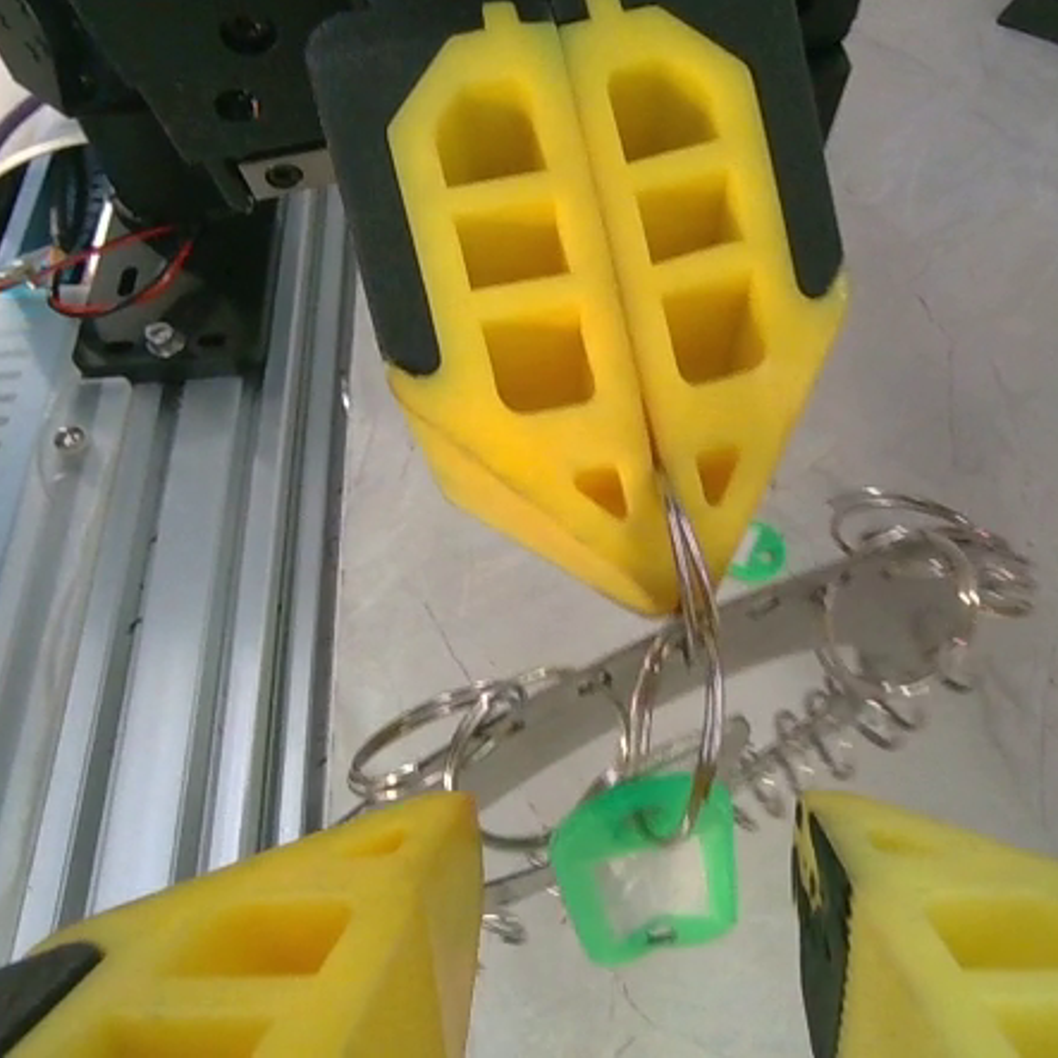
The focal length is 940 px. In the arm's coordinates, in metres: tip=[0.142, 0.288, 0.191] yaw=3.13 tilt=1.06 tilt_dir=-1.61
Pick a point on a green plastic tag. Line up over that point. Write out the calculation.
Green plastic tag: at (638, 870)
Spot straight below the gripper: (628, 877)
Error right in the image ≈ 0.001 m
Error up in the image ≈ 0.001 m
Image right, in the arm's axes = (cos(yaw), sin(yaw)) = (cos(3.13), sin(3.13)) = (-1.000, 0.012)
Image up, in the arm's axes = (-sin(yaw), cos(yaw)) = (-0.012, -1.000)
Move = error right * image right + error up * image up = 0.001 * (-1.000, 0.012) + 0.001 * (-0.012, -1.000) = (-0.001, -0.001) m
Target = tip + move = (0.142, 0.288) + (-0.001, -0.001) = (0.141, 0.287) m
Length of the move = sqrt((-0.001)^2 + (-0.001)^2) = 0.001 m
Lined up to begin with (within 0.02 m)? 0.001 < 0.02, so yes
